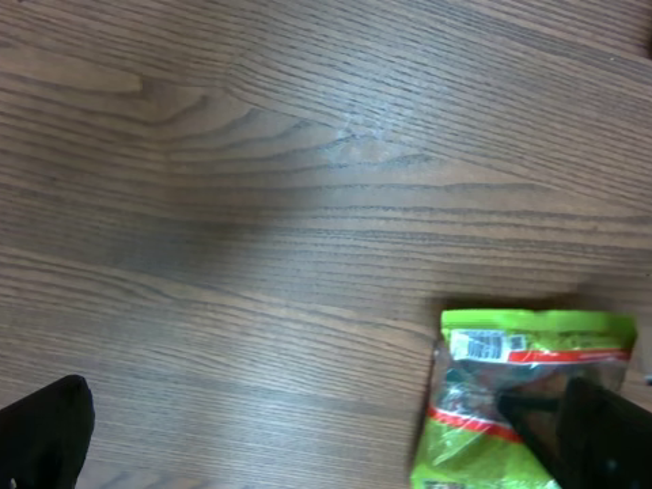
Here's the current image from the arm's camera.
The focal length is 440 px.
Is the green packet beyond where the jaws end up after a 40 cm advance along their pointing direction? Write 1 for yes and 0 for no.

0

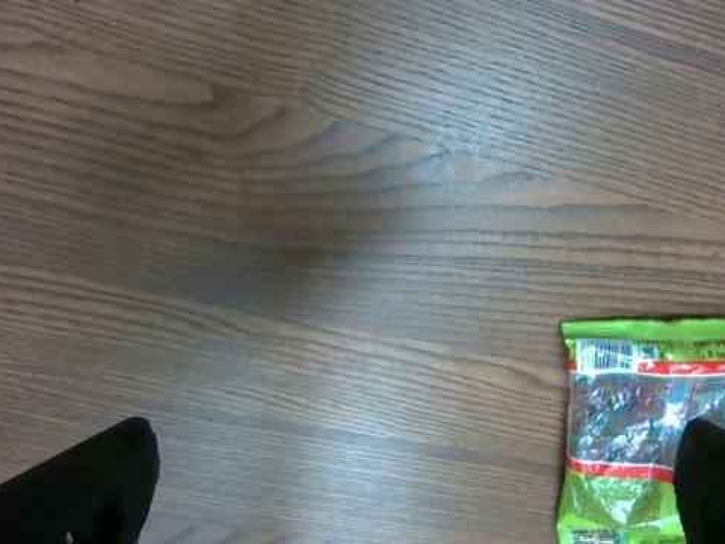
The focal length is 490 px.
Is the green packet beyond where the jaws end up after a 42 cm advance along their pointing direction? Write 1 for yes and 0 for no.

0

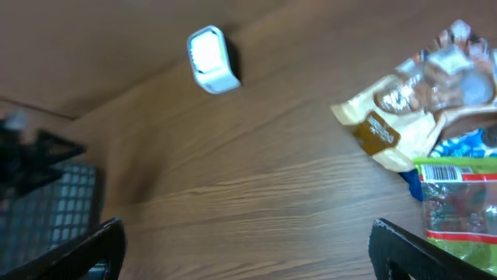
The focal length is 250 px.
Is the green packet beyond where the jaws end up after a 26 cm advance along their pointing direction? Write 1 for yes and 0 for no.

0

